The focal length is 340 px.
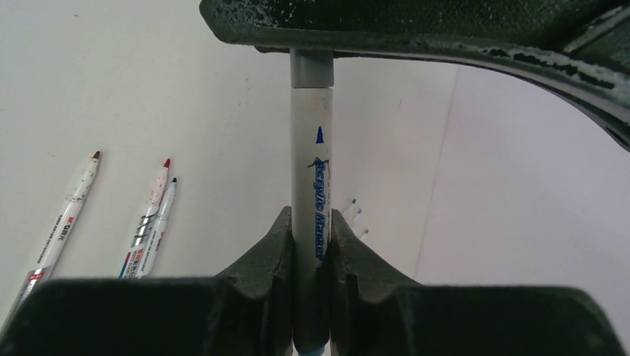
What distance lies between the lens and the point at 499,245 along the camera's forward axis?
544 millimetres

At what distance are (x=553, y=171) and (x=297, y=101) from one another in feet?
1.797

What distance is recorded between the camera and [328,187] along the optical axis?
101 millimetres

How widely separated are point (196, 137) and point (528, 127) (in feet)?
1.663

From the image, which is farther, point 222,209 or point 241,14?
point 222,209

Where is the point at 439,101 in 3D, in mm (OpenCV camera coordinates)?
(213, -132, 572)

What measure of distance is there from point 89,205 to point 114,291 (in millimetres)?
227

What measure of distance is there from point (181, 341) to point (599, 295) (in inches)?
23.95

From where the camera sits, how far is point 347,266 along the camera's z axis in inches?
3.34

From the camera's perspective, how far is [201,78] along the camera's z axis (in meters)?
0.260

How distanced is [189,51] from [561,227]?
545 mm

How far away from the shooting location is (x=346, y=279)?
0.074 meters

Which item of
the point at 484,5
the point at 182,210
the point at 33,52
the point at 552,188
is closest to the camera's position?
the point at 484,5

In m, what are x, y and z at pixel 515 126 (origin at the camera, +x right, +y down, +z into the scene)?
(0.325, -0.085, 0.538)

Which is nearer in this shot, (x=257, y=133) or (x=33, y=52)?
(x=33, y=52)

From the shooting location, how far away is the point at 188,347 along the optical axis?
0.030 m

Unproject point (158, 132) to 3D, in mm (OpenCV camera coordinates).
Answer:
(-114, -33, 243)

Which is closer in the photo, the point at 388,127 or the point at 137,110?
the point at 137,110

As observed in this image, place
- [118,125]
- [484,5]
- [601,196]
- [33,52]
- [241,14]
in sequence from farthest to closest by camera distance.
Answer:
[601,196] > [118,125] > [33,52] > [241,14] > [484,5]

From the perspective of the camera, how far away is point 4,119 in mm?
183

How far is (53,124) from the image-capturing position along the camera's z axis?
0.198 meters

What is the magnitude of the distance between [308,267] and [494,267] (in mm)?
550

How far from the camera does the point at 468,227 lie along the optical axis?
1.898 feet
